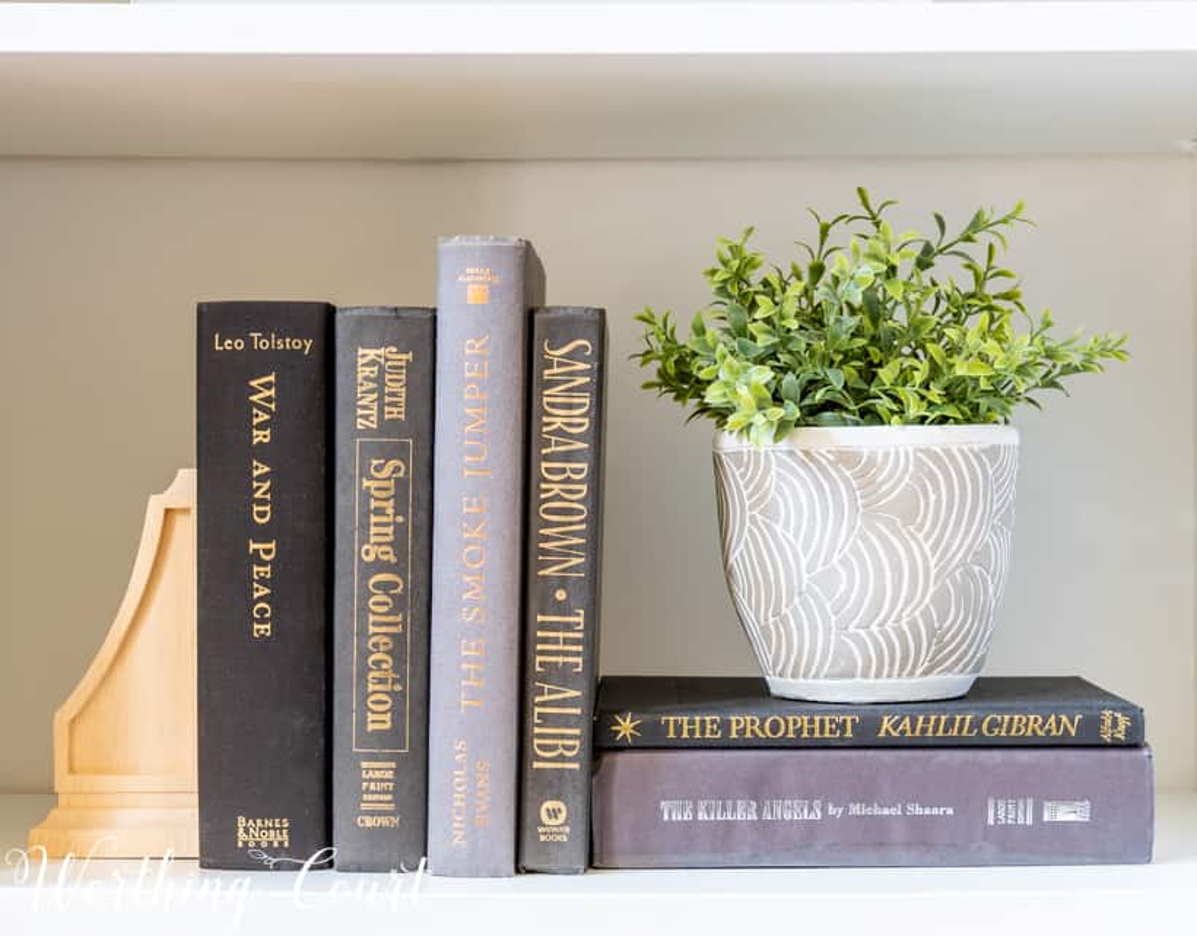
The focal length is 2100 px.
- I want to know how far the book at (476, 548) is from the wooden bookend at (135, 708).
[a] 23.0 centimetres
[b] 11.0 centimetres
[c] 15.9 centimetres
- c
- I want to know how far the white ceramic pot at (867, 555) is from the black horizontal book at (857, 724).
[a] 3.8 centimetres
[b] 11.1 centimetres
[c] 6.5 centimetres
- c
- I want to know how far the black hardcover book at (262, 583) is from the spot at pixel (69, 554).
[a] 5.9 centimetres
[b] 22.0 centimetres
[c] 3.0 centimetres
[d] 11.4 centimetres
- b
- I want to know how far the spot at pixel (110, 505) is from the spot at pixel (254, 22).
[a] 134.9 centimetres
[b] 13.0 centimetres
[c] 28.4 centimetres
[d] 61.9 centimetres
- c
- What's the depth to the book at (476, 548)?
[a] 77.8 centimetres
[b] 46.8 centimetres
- a
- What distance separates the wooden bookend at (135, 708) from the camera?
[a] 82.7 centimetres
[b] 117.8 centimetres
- a
